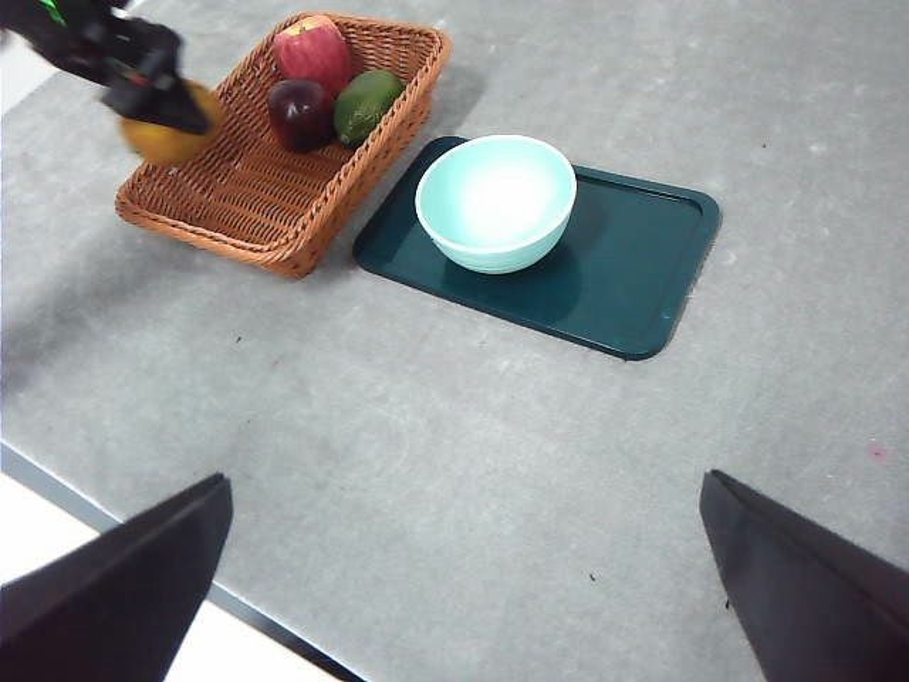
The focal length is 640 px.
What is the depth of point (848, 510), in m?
0.37
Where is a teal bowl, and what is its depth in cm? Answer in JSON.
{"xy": [493, 199], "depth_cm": 52.1}
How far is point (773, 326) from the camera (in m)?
0.45
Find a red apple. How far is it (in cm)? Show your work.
Pixel: (310, 49)
Opposite edges: (284, 75), (345, 44)
Size in the image = √((345 − 284)² + (75 − 44)²) = 68 px
Physical size ≈ 6.4 cm
Distance from the camera = focal length × physical size ÷ size in the image = 640 × 6.4 ÷ 68 = 60.2 cm
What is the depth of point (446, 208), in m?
0.50
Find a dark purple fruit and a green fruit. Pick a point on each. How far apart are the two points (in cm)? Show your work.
Dark purple fruit: pixel (301, 105), depth ≈ 56.0 cm
Green fruit: pixel (361, 105), depth ≈ 55.6 cm
Gap across the image ≈ 5.3 cm
Depth gap = 56.0 − 55.6 = 0.4 cm
Total distance = √(gap across the image² + depth gap²) = √(5.3² + 0.4²) = 5.3 cm
